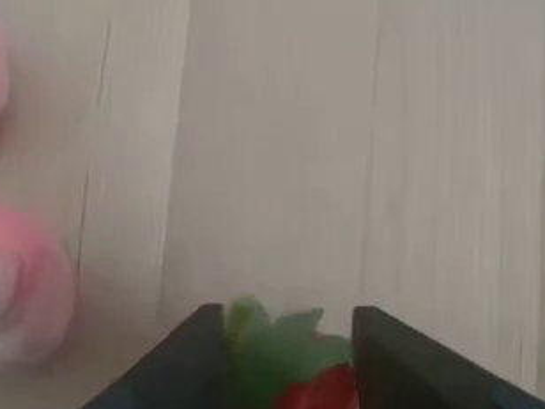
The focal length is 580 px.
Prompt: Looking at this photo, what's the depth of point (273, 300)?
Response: 5.1 inches

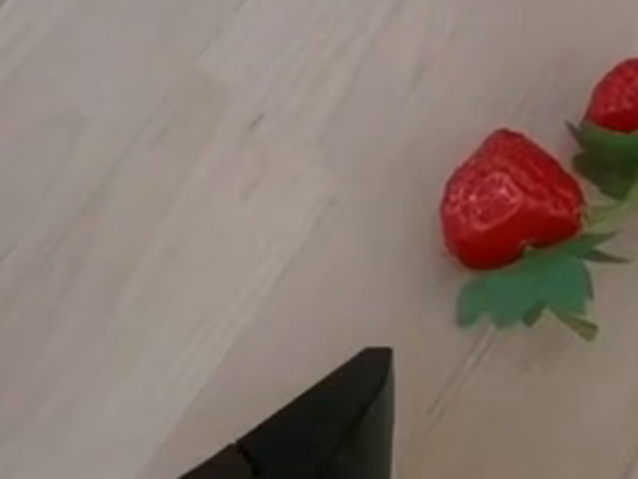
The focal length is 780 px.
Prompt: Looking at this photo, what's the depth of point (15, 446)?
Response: 7.1 inches

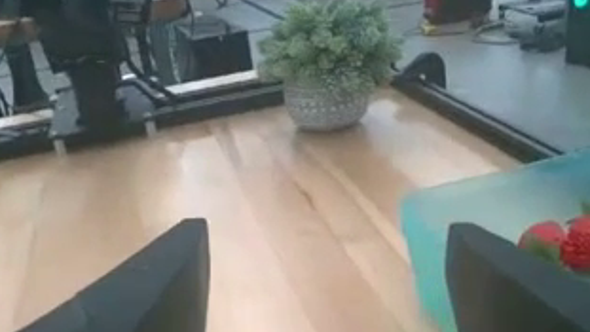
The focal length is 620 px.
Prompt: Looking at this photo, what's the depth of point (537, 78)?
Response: 144.0 inches

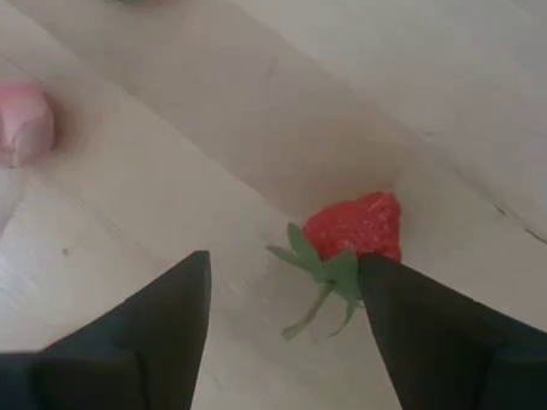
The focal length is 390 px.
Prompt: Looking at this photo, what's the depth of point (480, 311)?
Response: 2.8 inches

